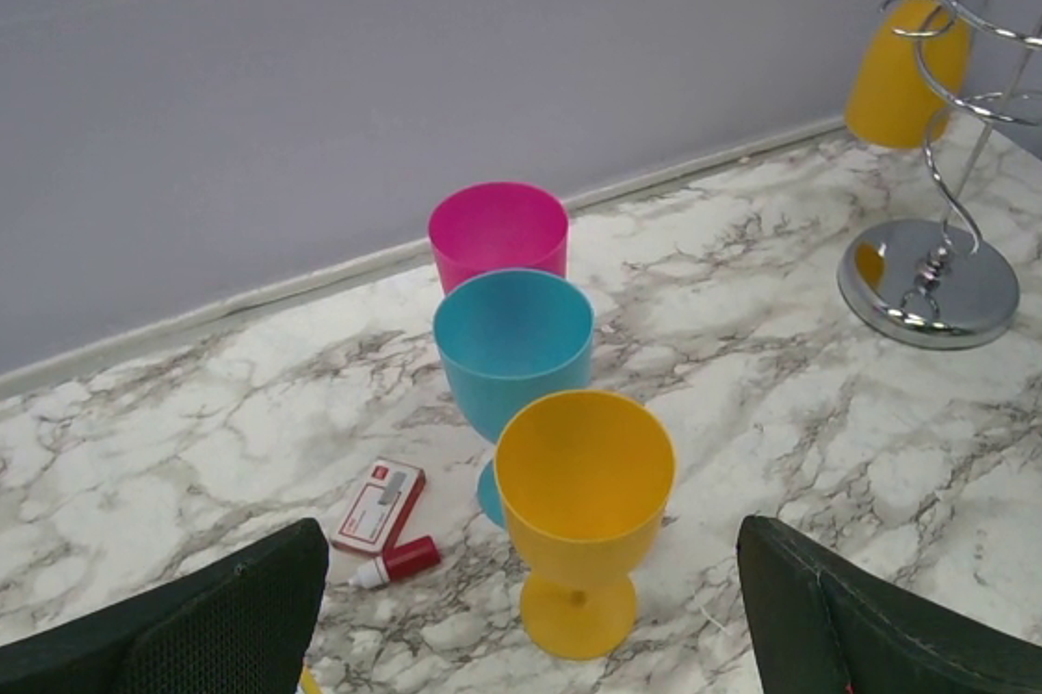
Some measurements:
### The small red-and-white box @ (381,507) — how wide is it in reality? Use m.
0.040 m

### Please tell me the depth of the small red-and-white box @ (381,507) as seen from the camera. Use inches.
19.4 in

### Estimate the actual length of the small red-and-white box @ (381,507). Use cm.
6.9 cm

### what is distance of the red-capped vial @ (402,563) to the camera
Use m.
0.467 m

